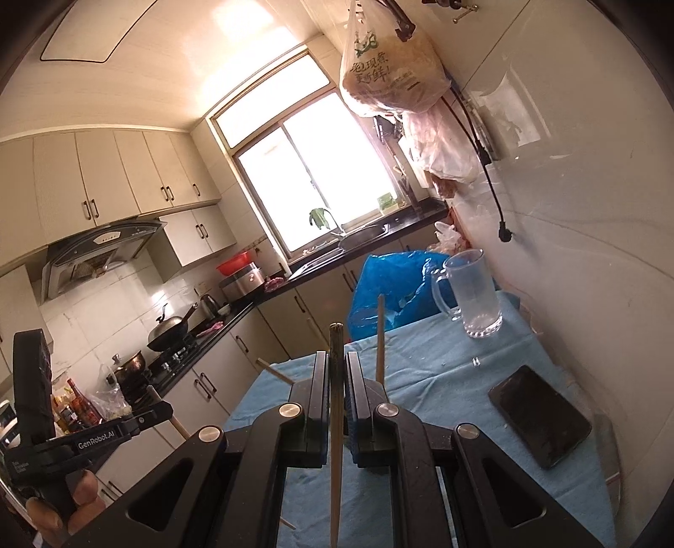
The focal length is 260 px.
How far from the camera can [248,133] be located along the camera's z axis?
1.99m

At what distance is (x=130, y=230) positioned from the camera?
43.90 inches

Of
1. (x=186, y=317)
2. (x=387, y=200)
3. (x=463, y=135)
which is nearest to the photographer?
(x=463, y=135)

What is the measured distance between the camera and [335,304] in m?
1.68

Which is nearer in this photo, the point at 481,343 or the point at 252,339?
the point at 481,343

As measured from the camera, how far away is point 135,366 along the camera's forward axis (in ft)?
3.29

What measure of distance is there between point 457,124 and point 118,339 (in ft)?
6.42

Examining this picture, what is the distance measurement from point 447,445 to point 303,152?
2.28m

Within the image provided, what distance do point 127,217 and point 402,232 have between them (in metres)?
1.69

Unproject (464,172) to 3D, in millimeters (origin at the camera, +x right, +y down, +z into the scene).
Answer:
(325, -292, 525)

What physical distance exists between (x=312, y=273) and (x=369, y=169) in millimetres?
993

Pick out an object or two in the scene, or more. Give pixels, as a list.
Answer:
- glass mug (476, 290)

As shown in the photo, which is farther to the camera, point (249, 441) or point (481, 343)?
point (481, 343)

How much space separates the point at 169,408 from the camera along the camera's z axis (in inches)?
7.44

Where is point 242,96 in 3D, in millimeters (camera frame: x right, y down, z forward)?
(-853, -1854, 1833)

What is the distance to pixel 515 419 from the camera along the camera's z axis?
0.23 metres

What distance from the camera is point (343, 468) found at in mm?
316

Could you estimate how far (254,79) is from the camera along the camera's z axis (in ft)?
5.62
